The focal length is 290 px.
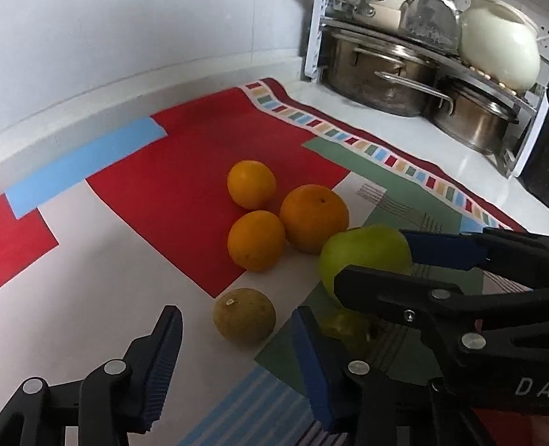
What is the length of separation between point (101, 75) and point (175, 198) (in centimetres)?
15.5

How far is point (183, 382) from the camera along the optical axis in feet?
0.371

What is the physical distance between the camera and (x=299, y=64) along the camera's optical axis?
463mm

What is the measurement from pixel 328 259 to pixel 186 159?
0.507 ft

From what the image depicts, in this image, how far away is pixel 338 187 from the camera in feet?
0.788

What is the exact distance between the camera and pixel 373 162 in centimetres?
28.4

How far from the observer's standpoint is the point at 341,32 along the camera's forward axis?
384 millimetres

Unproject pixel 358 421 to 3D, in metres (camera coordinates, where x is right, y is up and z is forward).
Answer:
(0.022, -0.046, 0.055)

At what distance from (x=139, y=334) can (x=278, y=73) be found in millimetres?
425

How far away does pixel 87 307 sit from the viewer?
0.130 m

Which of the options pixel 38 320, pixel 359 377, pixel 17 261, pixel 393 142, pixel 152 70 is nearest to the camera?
pixel 359 377

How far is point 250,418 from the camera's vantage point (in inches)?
4.16

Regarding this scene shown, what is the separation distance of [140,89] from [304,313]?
0.268 metres

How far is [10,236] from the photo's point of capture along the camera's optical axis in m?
0.145

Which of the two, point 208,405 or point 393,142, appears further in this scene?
point 393,142

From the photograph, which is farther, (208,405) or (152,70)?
(152,70)

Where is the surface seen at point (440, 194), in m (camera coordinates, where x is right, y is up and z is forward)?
(0.172, 0.030, 0.264)

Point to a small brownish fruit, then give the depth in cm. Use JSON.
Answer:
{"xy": [243, 318], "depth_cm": 12.2}
